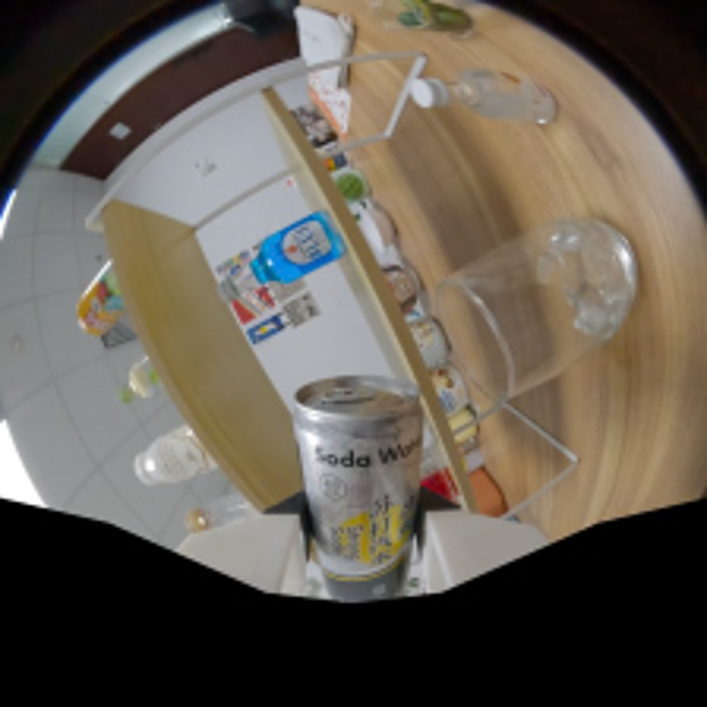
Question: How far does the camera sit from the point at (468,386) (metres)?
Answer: 0.603 metres

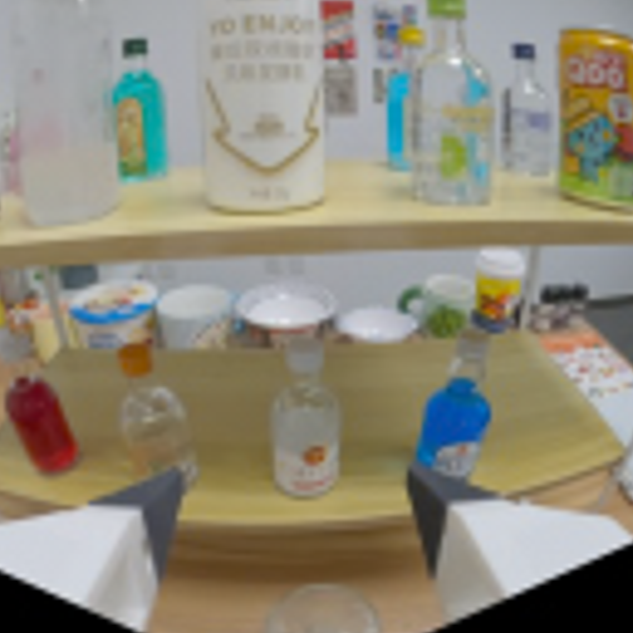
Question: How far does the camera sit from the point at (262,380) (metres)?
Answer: 0.352 metres

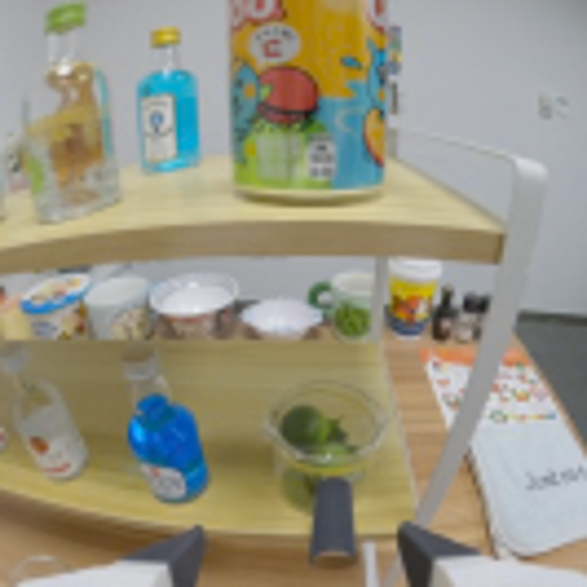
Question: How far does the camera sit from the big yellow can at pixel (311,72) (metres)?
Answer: 0.099 metres

